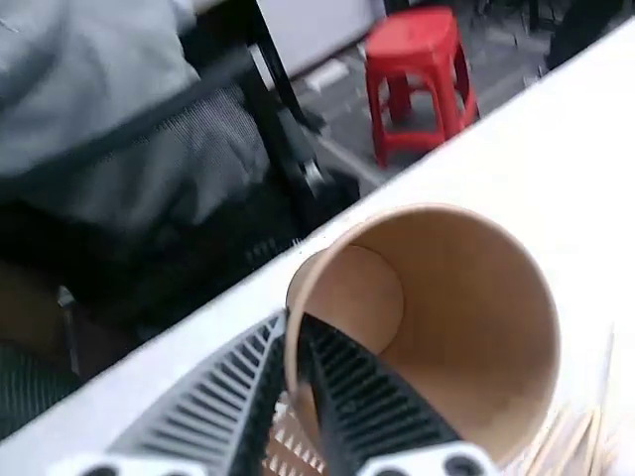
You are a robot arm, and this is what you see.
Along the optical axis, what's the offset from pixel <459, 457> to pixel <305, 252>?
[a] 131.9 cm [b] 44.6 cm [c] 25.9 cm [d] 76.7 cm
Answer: b
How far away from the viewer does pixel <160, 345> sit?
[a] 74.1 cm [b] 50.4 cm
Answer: b
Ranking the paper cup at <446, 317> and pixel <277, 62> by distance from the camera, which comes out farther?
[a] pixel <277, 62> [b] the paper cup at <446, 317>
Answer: a
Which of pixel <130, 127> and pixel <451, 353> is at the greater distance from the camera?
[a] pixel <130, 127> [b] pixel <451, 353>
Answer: a
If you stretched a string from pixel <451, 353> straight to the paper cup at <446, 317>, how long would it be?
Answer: 1.4 cm
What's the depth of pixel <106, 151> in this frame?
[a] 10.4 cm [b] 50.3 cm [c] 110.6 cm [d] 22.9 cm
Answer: b
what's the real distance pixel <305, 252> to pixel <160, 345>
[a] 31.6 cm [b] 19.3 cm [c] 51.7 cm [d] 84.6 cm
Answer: b
